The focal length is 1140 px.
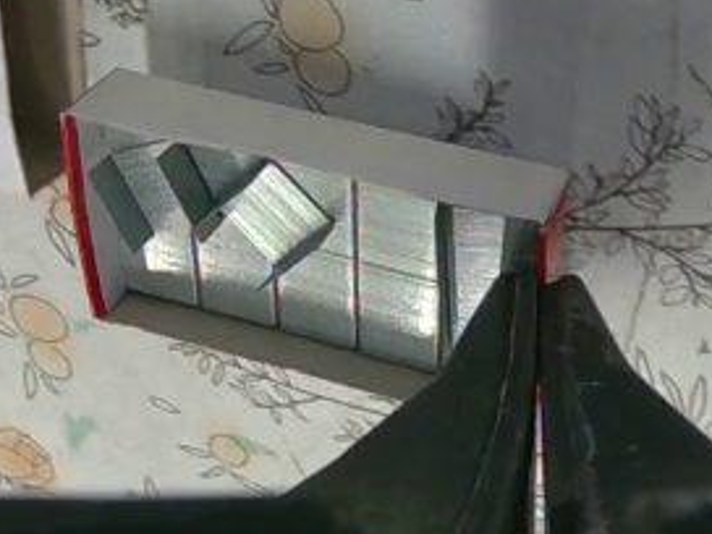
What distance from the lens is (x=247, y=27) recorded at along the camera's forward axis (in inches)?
6.45

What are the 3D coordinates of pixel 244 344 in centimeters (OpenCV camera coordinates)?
(-1.5, 1.1, 17.3)

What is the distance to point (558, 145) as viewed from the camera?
0.494 ft

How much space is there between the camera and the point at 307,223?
156 mm

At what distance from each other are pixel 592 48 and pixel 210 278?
66mm

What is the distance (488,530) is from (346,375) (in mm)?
96

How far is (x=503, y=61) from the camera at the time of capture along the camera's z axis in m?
0.147

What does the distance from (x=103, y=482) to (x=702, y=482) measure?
18.6cm

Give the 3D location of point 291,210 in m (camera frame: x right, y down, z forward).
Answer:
(-0.008, -0.008, 0.156)

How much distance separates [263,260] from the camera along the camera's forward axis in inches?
6.46

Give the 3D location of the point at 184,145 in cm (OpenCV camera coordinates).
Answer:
(-2.2, -1.7, 15.7)

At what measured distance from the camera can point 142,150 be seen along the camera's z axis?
0.157 metres

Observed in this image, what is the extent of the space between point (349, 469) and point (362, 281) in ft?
0.238

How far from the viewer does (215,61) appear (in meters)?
0.170

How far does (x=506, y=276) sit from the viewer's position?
13.8 cm

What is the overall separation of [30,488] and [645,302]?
154mm

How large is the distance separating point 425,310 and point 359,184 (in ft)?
0.070

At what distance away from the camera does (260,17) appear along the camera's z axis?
0.162m
